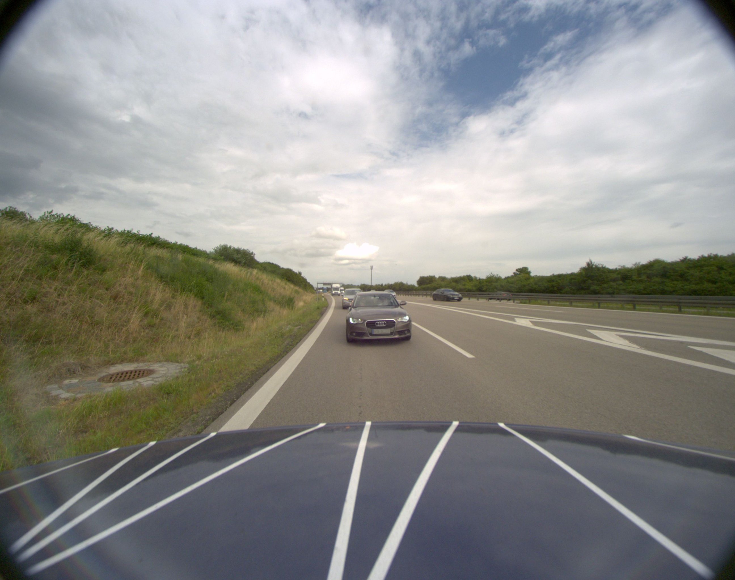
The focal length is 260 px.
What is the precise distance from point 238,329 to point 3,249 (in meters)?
6.88

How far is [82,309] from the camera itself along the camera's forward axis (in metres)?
7.06

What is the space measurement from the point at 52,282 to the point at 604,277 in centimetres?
5058

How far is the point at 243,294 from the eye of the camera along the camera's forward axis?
1922cm

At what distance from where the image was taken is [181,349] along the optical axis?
7398 mm

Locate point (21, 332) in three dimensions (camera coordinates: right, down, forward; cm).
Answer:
(-722, 82, 536)

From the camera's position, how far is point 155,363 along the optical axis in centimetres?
622

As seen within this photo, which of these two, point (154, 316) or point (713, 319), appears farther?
point (713, 319)

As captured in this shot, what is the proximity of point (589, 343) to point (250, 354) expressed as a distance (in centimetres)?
920

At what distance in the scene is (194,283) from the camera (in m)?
12.7

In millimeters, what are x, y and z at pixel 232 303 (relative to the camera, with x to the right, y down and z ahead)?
(-7995, 635, 15087)

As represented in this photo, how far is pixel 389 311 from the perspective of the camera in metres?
7.51

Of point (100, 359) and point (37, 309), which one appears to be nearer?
point (100, 359)

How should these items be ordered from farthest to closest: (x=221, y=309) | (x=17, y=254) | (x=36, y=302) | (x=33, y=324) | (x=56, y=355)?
(x=221, y=309) → (x=17, y=254) → (x=36, y=302) → (x=33, y=324) → (x=56, y=355)

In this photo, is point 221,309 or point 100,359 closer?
point 100,359

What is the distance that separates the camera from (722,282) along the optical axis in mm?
24786

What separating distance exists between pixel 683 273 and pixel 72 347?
4781cm

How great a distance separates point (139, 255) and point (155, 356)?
8370 millimetres

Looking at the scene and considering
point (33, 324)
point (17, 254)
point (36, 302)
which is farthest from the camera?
point (17, 254)

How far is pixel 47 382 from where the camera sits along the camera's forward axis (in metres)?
4.39

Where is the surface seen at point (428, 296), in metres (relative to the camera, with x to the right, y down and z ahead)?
(8.00, 0.48, 34.81)

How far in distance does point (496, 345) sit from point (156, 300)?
39.2 feet

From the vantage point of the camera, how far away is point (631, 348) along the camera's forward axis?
6.47 meters
